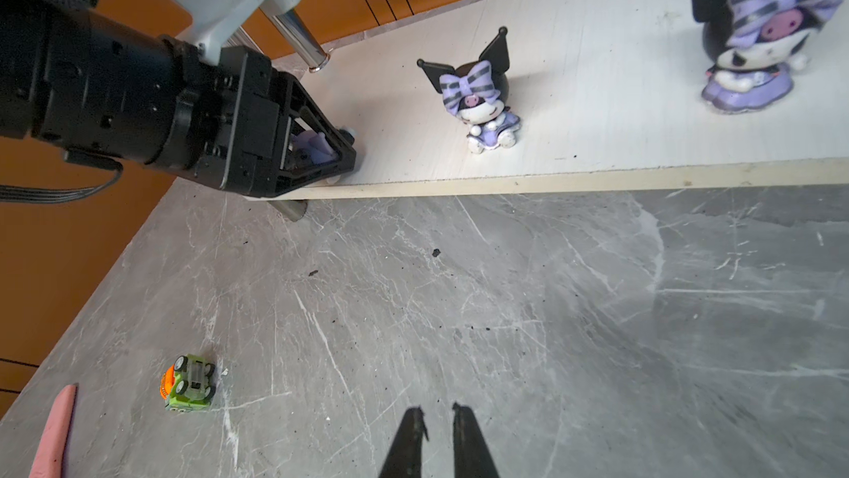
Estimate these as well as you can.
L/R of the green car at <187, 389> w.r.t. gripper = left
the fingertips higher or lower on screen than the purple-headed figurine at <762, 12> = lower
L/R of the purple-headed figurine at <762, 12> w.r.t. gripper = right
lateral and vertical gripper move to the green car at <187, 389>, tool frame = 8.3 inches to the left, 6.4 inches down
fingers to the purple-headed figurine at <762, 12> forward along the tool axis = 3.0 inches
